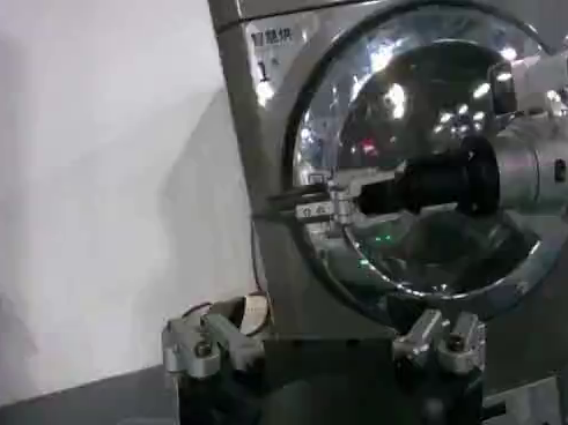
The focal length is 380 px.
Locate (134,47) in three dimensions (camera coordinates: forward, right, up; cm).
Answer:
(115.3, -44.0, 48.7)

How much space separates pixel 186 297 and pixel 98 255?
0.953ft

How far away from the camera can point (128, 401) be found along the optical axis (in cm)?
102.1

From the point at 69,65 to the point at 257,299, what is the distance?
88.0cm

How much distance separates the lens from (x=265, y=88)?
635 mm

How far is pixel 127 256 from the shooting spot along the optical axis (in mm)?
1178

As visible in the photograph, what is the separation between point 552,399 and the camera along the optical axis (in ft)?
2.31

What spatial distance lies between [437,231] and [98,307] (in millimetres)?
1013

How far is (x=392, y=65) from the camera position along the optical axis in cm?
63.2

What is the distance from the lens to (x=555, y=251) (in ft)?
2.20

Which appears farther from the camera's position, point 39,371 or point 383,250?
point 39,371

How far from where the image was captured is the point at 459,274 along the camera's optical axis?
0.66 meters

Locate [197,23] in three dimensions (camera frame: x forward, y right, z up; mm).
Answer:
(1165, -259, 568)

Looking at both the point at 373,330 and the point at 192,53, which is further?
the point at 192,53

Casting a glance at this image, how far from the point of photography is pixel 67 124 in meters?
1.15

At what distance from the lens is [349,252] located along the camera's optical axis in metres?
0.64

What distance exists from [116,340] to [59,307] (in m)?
0.20

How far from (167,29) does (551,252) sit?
3.773 feet

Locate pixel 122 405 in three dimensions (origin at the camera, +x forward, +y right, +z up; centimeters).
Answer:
(101.1, -42.4, -50.9)

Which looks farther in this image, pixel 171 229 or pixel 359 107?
pixel 171 229

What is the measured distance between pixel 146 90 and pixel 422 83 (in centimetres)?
83.9
